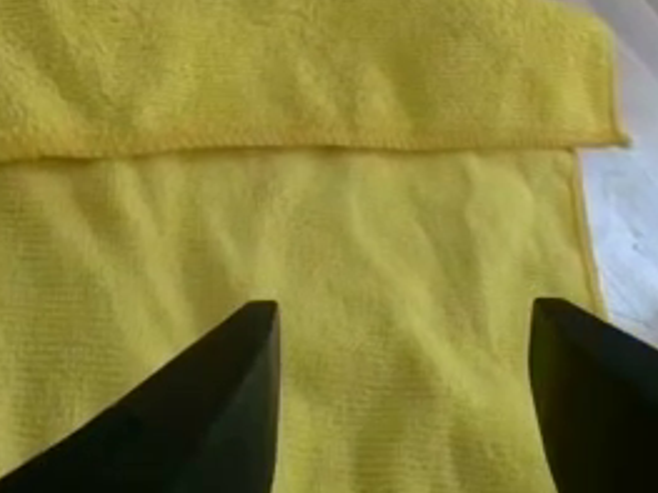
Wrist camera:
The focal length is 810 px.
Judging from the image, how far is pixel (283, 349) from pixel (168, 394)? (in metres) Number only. 0.128
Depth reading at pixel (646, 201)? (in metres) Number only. 0.313
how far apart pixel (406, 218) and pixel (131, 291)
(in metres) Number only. 0.090
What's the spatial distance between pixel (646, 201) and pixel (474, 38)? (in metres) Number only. 0.099
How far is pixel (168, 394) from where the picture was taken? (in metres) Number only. 0.077
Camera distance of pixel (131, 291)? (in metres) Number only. 0.193
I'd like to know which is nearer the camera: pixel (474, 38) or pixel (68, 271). pixel (68, 271)
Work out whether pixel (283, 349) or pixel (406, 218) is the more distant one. pixel (406, 218)
